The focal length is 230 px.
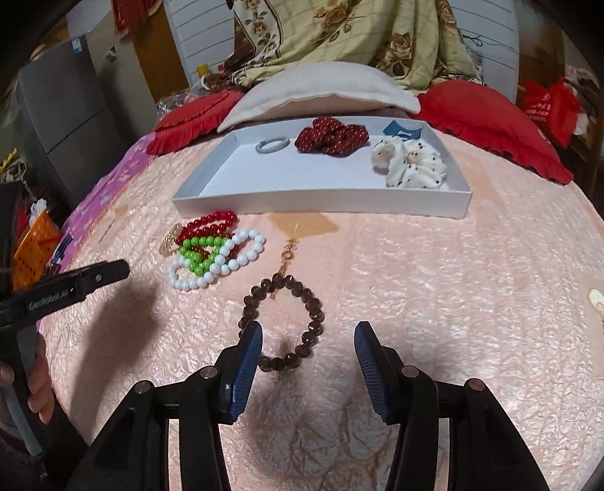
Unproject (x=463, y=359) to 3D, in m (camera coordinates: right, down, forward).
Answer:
(0.109, 0.062, 0.123)

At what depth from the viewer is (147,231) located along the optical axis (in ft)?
0.899

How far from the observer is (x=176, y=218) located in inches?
10.81

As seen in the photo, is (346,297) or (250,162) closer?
(346,297)

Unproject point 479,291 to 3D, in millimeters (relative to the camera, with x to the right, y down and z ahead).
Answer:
(141, 19, 149)

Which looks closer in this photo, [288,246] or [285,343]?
[285,343]

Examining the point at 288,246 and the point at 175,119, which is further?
the point at 175,119

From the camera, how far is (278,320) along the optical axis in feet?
0.547

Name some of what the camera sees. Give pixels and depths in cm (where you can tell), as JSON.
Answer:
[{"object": "dark brown bead bracelet", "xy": [285, 321]}, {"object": "grey cabinet", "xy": [63, 125]}, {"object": "floral blanket", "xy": [339, 34]}, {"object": "white tray", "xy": [321, 201], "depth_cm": 21.7}, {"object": "orange basket", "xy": [32, 249]}]

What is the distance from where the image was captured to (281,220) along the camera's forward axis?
23.2 centimetres

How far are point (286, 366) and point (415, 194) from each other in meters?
0.178

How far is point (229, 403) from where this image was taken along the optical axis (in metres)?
0.063

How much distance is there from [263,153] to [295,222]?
0.611ft

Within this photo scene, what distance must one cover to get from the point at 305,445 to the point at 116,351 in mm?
198

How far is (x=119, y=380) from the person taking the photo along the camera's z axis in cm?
14.7

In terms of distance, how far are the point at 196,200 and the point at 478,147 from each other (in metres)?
0.459

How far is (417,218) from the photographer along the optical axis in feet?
0.673

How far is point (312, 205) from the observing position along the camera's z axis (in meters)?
0.223
